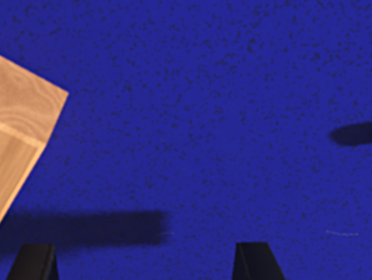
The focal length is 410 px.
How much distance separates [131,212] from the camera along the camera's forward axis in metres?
0.149

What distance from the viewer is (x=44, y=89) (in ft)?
0.376

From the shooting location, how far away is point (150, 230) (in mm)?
154

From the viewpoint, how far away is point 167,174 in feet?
0.464

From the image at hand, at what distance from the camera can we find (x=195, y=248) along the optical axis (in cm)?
16.0

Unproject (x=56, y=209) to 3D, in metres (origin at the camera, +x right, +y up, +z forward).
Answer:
(-0.047, -0.025, 0.146)

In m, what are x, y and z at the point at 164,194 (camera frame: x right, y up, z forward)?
(-0.008, -0.019, 0.146)

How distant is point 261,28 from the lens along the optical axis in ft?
0.384

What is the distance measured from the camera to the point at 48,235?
152 millimetres

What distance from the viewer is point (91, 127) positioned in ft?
0.426

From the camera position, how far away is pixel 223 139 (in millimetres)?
136
